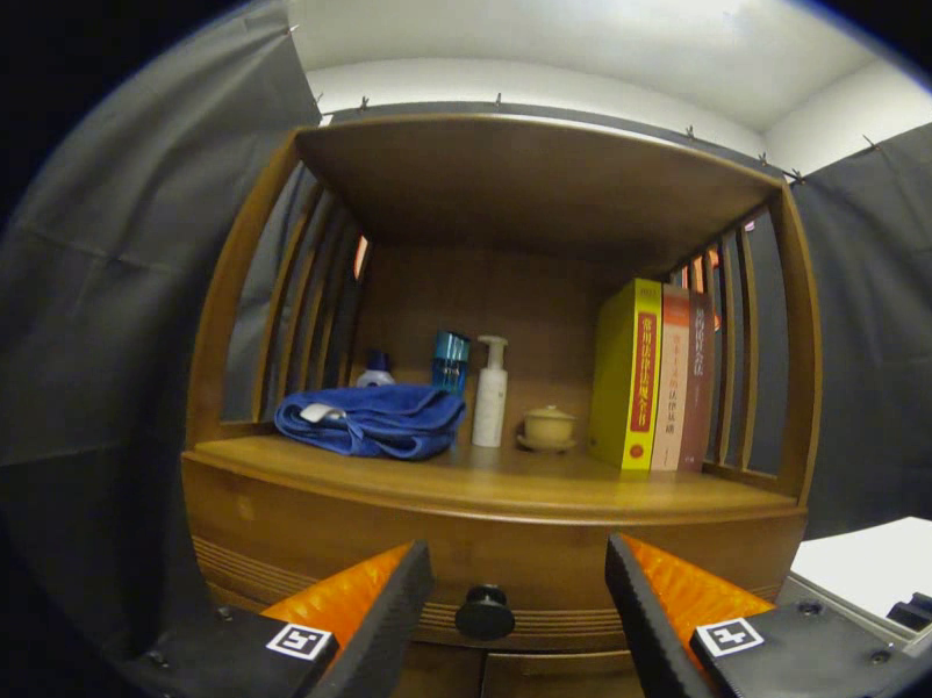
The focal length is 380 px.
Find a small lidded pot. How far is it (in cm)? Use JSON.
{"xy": [550, 427], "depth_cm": 53.8}
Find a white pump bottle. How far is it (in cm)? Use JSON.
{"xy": [489, 394], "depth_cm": 57.4}
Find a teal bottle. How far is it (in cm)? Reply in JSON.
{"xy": [449, 360], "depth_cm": 55.6}
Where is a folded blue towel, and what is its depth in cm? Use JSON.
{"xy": [375, 421], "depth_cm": 35.2}
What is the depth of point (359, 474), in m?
0.275
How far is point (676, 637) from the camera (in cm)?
7.3
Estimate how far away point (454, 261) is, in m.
0.634
